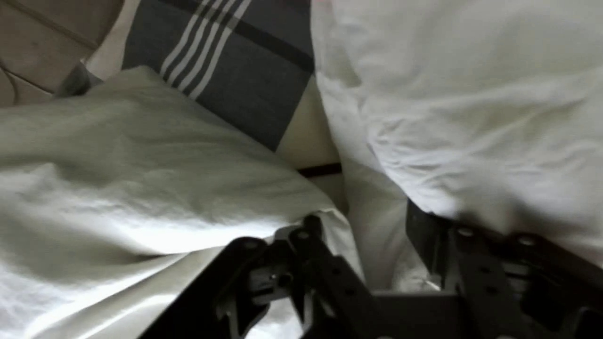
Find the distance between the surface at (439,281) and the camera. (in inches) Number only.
5.4
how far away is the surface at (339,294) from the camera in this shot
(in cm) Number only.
8.6
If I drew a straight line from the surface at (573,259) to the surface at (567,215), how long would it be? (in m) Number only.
0.015
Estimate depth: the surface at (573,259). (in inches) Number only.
4.3
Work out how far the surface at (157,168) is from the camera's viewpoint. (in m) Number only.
0.176
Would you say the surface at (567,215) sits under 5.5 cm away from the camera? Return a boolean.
false
